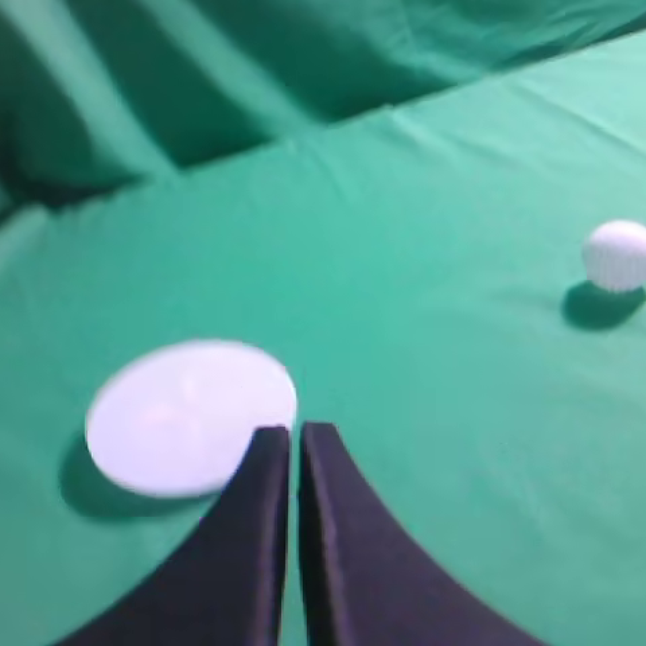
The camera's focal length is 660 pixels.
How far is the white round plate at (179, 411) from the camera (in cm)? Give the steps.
Real span ~ 11.8 cm
Opposite edges: (111, 479), (262, 350)
Span in the image = sqrt((262 - 111)**2 + (479 - 350)**2) = 199 px
Distance from the camera = focal length * real span / span in the image = 660 * 11.8 / 199 = 39.1 cm
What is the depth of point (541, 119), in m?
0.61
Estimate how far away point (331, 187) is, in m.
0.60
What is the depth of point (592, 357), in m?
0.35
